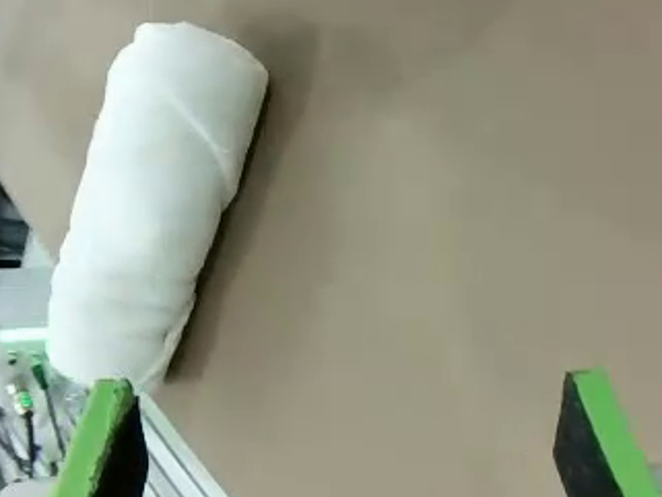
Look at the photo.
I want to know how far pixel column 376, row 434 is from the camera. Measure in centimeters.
I'd estimate 32.9 cm.
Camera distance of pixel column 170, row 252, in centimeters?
39.2 cm.
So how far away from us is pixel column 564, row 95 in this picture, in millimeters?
The depth is 269 mm.
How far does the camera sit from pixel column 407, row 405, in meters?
Somewhere near 0.317 m.
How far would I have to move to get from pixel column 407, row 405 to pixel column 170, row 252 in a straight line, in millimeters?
Straight line: 154 mm.
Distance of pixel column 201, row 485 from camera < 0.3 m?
no
